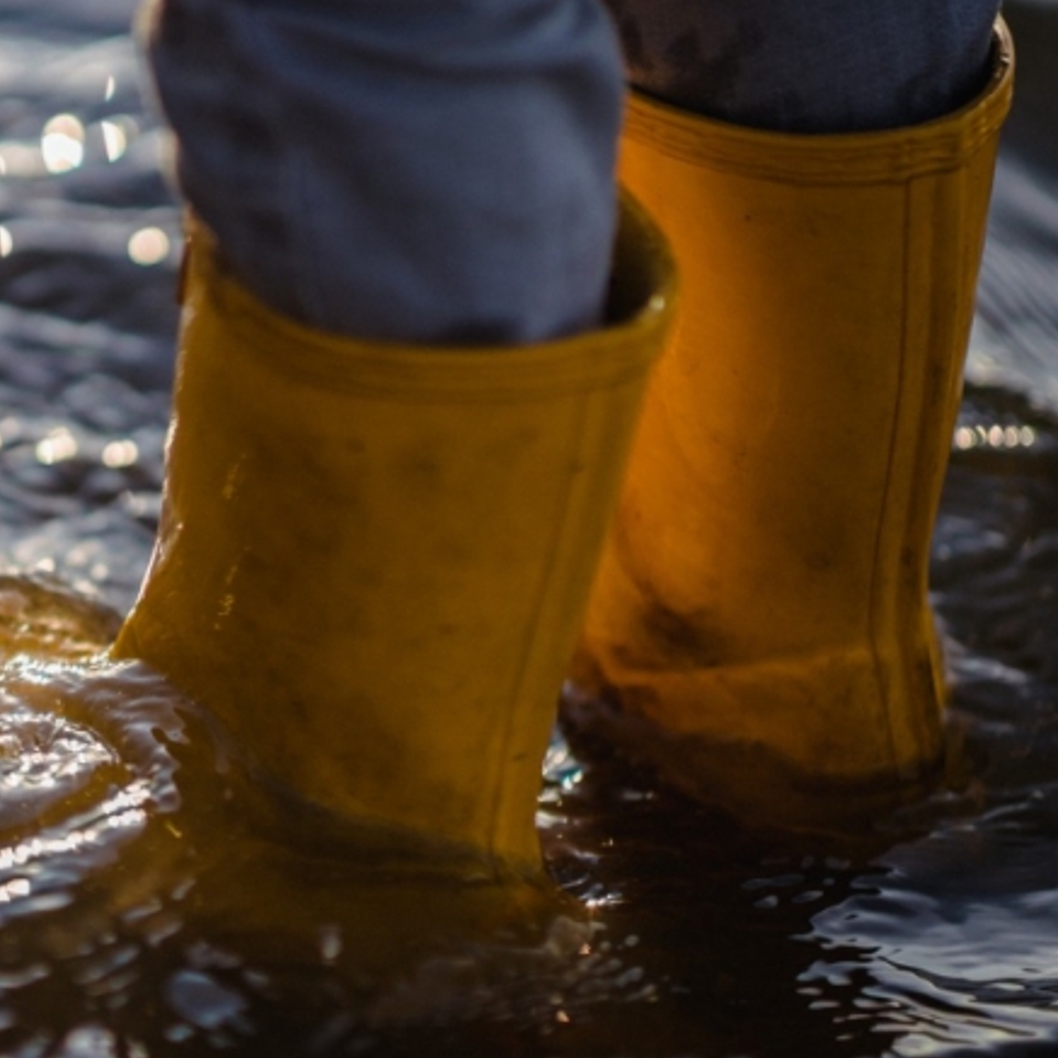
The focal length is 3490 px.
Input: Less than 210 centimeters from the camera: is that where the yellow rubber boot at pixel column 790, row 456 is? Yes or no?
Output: yes
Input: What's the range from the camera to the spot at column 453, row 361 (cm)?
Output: Its depth is about 80.5 centimeters.
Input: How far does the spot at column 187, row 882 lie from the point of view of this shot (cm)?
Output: Depth: 88.8 centimeters.
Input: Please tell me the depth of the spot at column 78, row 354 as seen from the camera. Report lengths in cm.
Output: Depth: 118.6 centimeters.
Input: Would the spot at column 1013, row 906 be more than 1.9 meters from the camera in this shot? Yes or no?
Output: no
